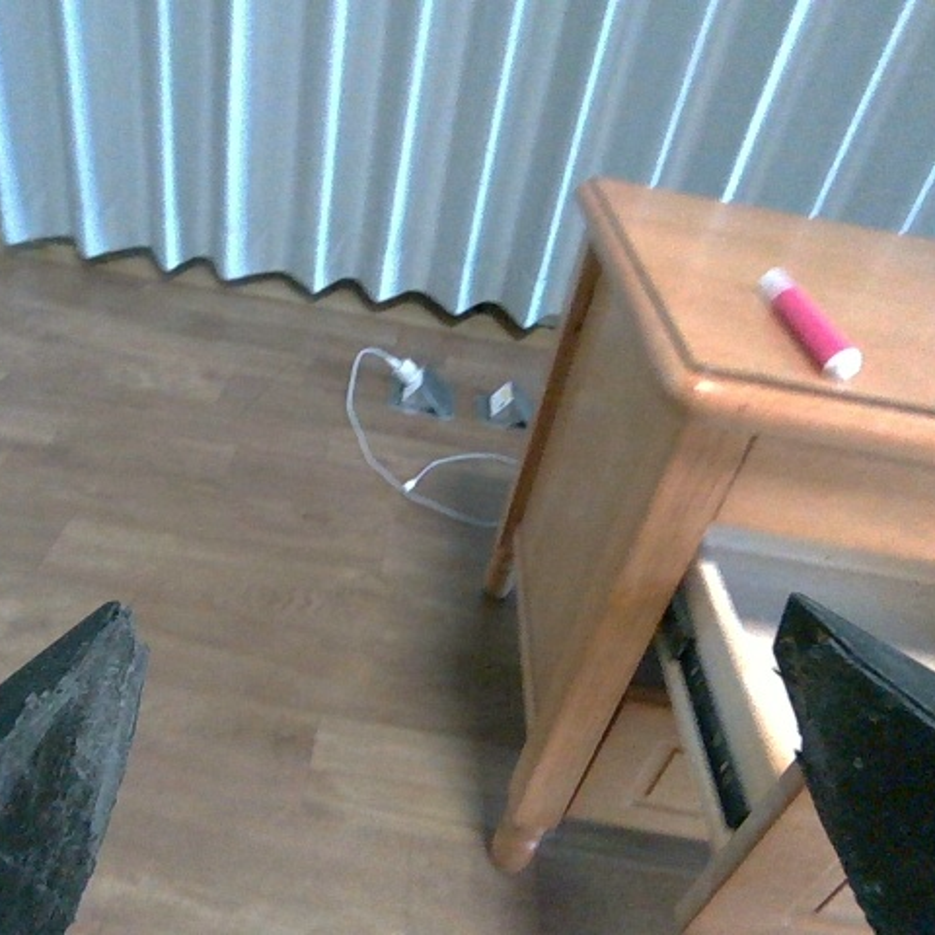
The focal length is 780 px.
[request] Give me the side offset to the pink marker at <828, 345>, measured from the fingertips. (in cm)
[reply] 23.0 centimetres to the right
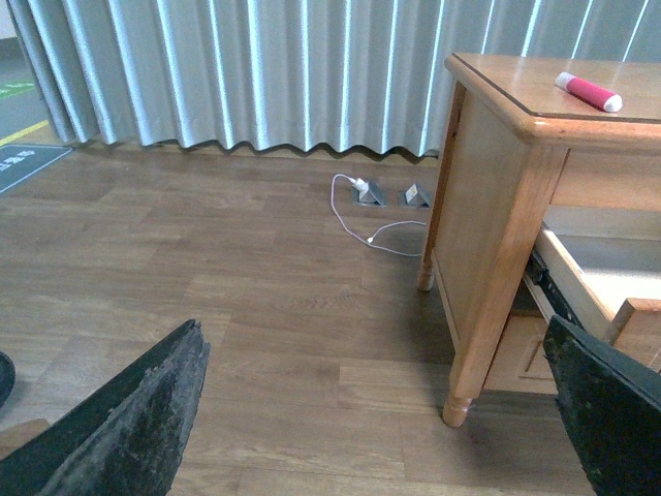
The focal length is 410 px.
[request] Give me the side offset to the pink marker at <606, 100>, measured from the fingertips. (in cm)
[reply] 25.5 centimetres to the right
